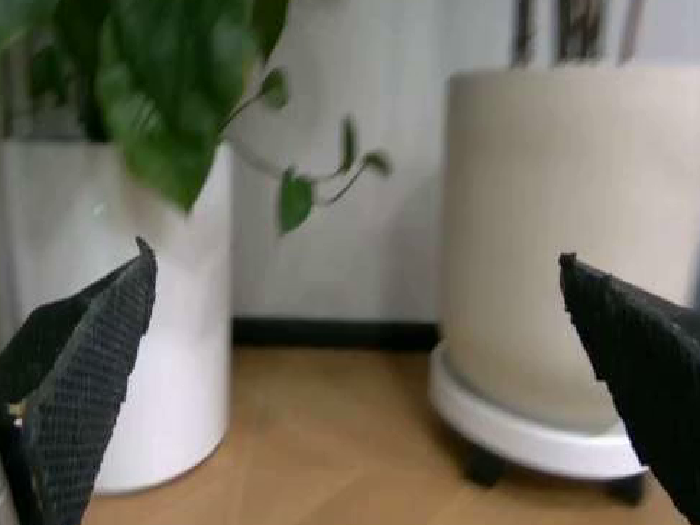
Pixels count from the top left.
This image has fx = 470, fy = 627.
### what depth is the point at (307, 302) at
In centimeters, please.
122.7 centimeters

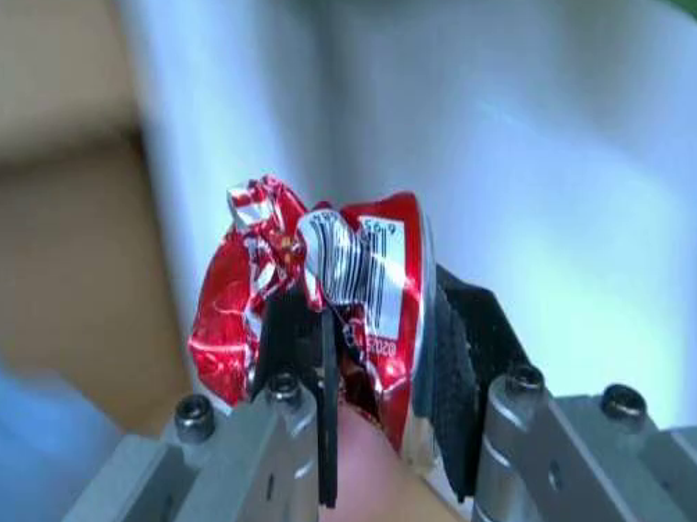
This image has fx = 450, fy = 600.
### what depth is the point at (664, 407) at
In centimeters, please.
37.5 centimeters

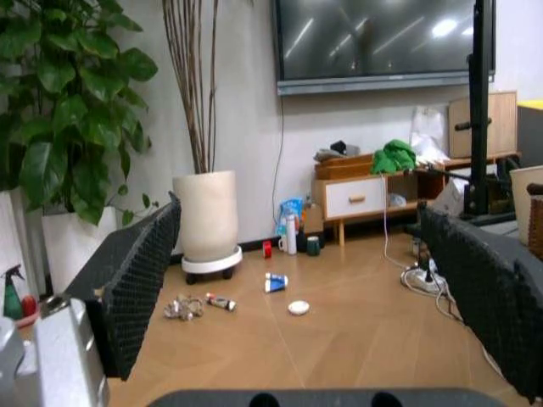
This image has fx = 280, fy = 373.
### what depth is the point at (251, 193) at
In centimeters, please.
220.8 centimeters

